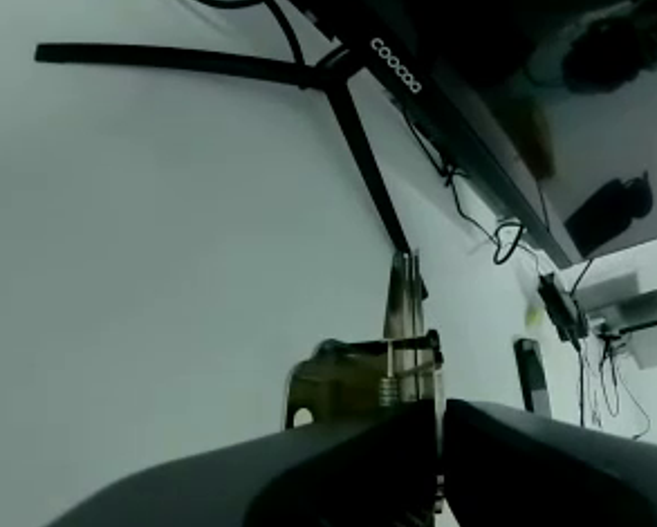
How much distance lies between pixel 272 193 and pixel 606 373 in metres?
1.198

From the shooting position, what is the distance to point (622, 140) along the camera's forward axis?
170 mm

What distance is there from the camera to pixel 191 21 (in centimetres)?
22.2

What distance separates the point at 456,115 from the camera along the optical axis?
0.201 meters

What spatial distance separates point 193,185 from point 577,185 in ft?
0.914

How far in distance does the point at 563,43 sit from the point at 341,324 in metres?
0.228

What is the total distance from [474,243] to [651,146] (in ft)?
0.904

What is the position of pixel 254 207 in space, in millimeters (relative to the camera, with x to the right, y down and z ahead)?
(-48, -35, 223)

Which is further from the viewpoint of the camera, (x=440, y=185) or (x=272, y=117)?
(x=440, y=185)

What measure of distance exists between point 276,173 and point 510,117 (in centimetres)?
16.7

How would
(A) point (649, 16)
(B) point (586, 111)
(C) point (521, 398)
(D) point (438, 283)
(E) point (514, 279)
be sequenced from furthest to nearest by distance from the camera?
(E) point (514, 279)
(C) point (521, 398)
(D) point (438, 283)
(B) point (586, 111)
(A) point (649, 16)

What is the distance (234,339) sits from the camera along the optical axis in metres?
0.189

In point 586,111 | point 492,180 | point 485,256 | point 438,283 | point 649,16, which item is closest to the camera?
point 649,16

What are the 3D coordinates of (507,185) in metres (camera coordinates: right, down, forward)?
(0.143, -0.064, 0.243)

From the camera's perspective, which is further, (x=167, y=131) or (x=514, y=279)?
(x=514, y=279)

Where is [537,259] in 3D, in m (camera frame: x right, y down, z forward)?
(0.426, -0.005, 0.610)

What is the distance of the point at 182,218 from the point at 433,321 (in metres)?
0.231

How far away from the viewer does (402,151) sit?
0.376m

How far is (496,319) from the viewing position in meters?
0.407

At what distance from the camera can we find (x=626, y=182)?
0.654 ft

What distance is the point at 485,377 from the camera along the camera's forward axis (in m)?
0.343

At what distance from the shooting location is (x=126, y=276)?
164mm
